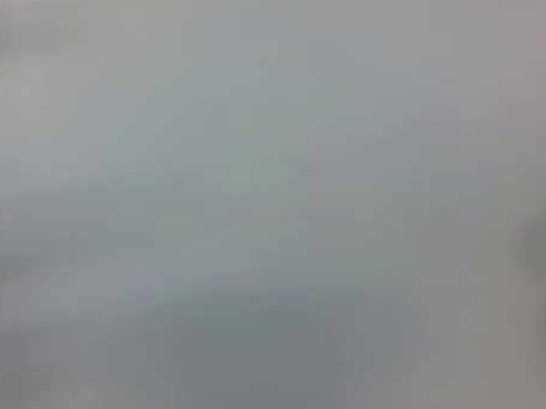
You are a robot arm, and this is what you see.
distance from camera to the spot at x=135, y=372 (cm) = 24.9
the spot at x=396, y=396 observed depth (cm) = 25.0
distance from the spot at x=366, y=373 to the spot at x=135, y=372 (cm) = 8.1
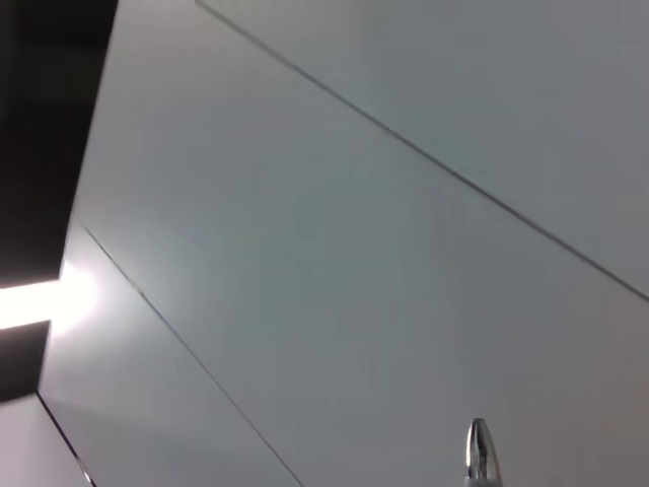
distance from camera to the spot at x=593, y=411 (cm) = 48.1
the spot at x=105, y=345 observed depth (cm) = 100.5
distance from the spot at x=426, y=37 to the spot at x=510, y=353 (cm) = 29.1
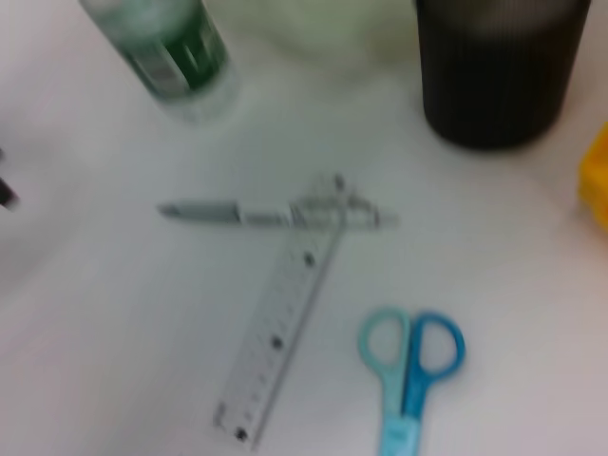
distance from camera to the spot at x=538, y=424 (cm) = 27.2
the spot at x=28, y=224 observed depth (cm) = 38.9
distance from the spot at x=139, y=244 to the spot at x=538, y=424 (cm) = 24.6
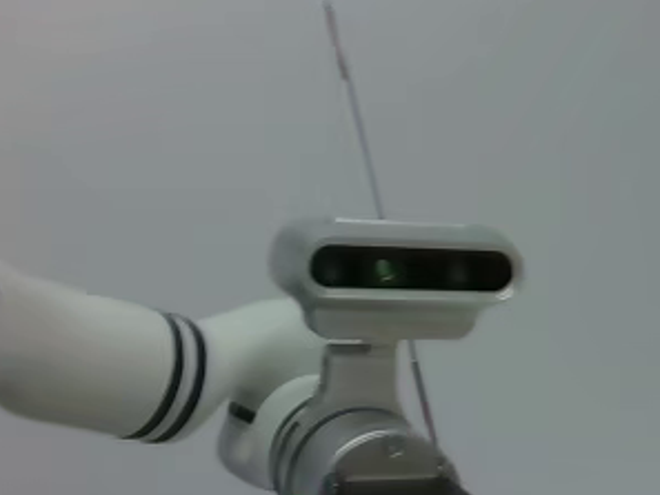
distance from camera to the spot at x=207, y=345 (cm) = 59.3
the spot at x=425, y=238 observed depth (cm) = 52.6
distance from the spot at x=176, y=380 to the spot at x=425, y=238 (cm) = 12.6
